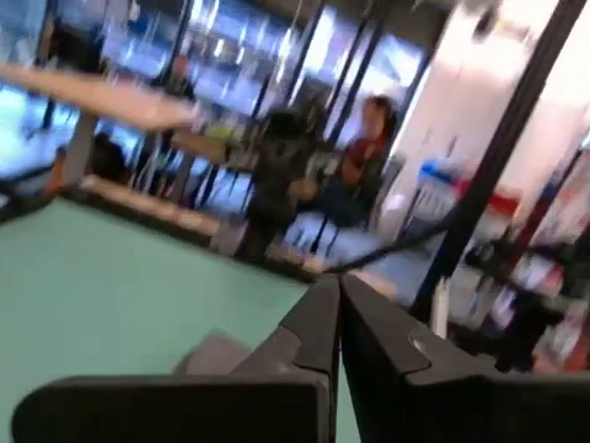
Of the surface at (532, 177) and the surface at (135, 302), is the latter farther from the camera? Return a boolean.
False

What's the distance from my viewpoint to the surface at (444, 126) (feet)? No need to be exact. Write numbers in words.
Ten feet.

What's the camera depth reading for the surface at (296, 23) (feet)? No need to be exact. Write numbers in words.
Ten feet.

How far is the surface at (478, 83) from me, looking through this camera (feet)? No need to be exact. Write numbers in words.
Ten feet.

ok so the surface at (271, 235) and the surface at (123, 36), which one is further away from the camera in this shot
The surface at (123, 36).

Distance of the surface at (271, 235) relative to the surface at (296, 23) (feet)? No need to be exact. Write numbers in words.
Nine feet.

